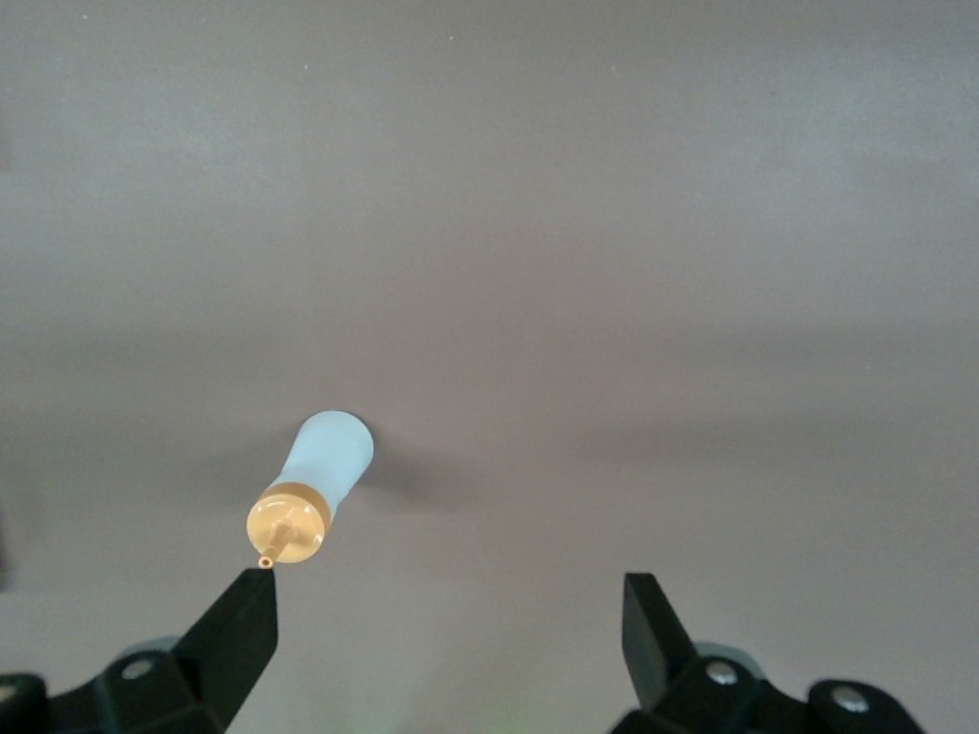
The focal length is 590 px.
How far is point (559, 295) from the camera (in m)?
0.515
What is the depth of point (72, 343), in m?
0.529
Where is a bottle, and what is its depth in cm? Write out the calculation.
Position in the image: (294, 513)
Opposite edges: (279, 474), (336, 508)
Apparent span = sqrt((336 - 279)**2 + (508 - 474)**2) = 66 px
True span ~ 4.8 cm
Depth = focal length * true span / apparent span = 590 * 4.8 / 66 = 42.9 cm
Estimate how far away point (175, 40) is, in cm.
46.5
